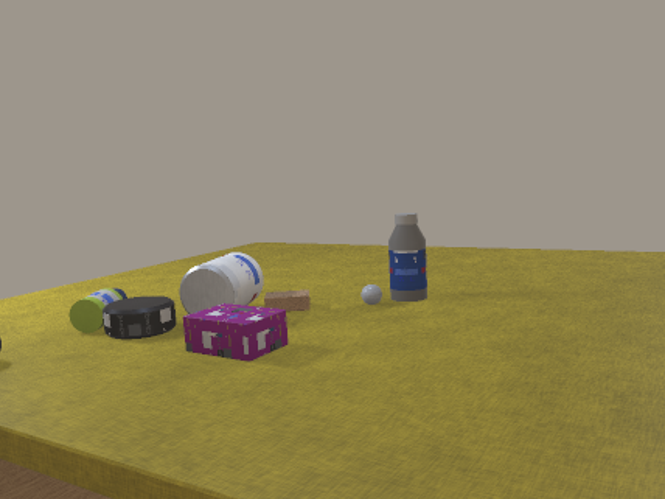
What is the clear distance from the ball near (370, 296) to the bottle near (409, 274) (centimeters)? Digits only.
2
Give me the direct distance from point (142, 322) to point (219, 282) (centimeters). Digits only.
10
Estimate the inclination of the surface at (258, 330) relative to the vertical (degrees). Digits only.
1
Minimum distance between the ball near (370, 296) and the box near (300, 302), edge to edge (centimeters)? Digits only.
7
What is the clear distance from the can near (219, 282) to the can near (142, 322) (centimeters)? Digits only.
1
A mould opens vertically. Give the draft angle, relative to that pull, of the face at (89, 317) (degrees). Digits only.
0
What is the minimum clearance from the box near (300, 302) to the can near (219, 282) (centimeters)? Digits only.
1
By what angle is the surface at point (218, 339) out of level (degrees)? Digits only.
90
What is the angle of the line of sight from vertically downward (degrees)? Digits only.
82
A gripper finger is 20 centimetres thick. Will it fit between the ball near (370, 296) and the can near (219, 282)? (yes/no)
No
